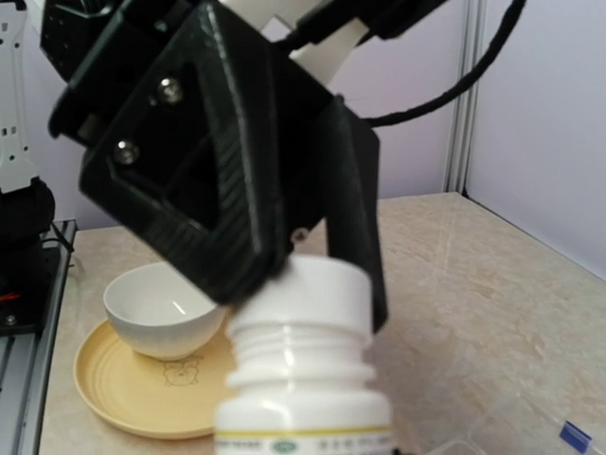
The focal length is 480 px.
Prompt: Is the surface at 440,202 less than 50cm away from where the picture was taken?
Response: nope

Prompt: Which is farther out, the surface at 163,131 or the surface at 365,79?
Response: the surface at 365,79

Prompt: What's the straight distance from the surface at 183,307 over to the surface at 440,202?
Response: ~57.1cm

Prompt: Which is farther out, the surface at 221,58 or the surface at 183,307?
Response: the surface at 183,307

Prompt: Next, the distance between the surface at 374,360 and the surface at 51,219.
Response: ~39.6cm

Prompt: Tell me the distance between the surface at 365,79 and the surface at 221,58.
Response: ~77.7cm

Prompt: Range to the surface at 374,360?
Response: ~46.7cm

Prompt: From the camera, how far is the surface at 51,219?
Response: ~53.0cm

